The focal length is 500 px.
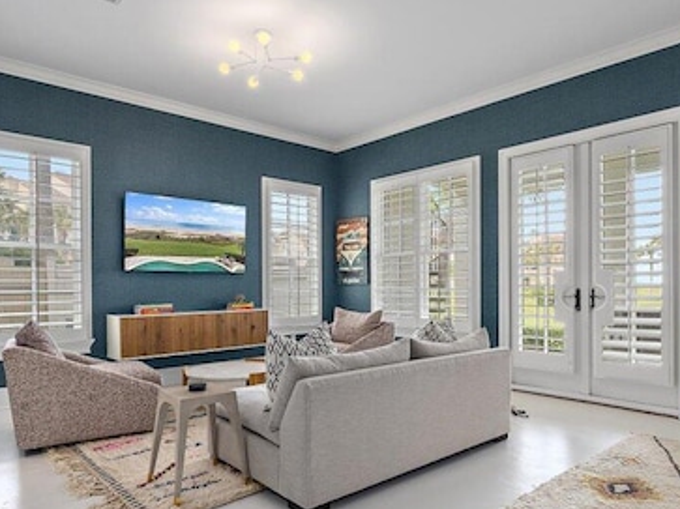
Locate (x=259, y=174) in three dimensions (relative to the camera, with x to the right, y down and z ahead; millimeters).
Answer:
(-1057, -1007, 6476)

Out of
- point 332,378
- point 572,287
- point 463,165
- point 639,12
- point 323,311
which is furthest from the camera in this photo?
point 323,311

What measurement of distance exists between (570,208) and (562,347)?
1.33 metres

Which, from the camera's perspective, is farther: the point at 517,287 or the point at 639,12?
the point at 517,287

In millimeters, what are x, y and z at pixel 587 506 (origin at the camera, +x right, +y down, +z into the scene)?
(1236, 1274, 2527)

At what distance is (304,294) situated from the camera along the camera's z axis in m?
6.91

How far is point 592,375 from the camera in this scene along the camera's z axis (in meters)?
4.72

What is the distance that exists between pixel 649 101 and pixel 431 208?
2410 millimetres

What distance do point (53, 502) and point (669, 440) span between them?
397 centimetres

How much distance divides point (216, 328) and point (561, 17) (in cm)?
433

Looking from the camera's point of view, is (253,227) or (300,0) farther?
(253,227)

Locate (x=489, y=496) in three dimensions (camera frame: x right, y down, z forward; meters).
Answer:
(0.79, 1.30, 2.66)

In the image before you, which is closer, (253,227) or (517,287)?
(517,287)

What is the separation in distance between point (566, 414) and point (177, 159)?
4724 millimetres

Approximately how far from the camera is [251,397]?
2.85 m

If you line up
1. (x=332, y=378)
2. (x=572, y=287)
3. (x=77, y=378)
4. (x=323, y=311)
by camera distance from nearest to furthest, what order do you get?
(x=332, y=378), (x=77, y=378), (x=572, y=287), (x=323, y=311)

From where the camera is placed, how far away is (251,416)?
2740mm

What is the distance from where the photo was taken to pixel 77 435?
3.34 meters

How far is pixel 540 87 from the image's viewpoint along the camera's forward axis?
5.25 metres

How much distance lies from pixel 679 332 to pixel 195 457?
3953mm

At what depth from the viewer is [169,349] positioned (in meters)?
5.11

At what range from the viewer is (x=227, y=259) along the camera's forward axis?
5.99 metres

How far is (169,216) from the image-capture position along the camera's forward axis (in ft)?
18.2
